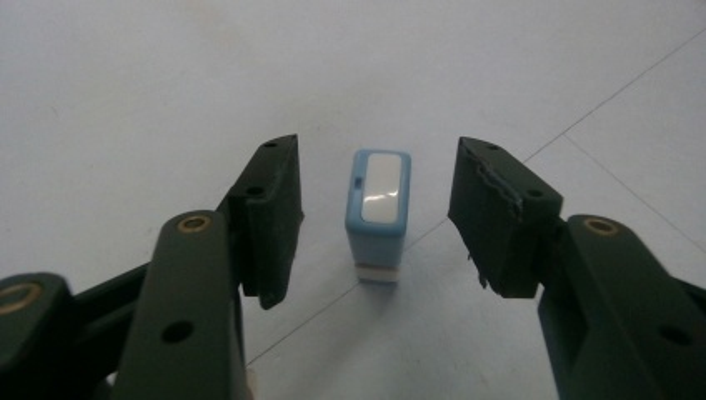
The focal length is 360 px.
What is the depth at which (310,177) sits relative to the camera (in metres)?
0.152

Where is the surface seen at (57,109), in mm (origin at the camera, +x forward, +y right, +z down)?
(179, -148, -46)

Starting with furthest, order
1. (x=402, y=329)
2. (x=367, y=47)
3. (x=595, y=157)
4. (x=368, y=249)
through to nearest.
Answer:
(x=367, y=47) → (x=595, y=157) → (x=402, y=329) → (x=368, y=249)

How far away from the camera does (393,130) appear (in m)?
0.159

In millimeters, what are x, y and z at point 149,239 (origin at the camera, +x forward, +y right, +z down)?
(146, -83, 16)

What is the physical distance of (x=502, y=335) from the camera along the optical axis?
0.406 feet

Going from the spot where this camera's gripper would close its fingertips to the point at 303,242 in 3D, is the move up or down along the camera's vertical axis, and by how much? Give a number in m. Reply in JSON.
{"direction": "down", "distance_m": 0.021}

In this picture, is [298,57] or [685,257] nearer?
[685,257]

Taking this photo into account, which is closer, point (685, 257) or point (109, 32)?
point (685, 257)

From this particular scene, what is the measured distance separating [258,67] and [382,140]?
2.98 inches

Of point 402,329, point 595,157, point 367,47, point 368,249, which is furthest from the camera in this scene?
point 367,47

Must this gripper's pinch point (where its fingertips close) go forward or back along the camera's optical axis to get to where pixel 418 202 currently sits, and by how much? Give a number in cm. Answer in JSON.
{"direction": "forward", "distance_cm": 3.7}

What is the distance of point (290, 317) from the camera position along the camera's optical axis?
131 millimetres

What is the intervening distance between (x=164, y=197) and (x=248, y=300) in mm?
60

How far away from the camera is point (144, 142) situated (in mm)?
166

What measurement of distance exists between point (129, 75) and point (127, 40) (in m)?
0.026

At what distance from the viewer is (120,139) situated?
168 millimetres

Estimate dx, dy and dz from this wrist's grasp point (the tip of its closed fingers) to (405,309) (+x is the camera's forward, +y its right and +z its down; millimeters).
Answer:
(22, 14, 44)

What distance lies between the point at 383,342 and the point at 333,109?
0.102 m

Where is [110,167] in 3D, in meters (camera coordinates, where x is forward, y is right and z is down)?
(0.162, -0.109, -0.015)

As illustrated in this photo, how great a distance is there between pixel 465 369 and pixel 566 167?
90 millimetres

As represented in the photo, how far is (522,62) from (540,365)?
13.1 centimetres

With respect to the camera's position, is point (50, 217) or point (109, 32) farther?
point (109, 32)

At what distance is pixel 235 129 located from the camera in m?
0.166

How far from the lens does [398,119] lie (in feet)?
0.529

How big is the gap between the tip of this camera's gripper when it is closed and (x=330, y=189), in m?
0.044

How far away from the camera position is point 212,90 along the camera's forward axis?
0.176 m
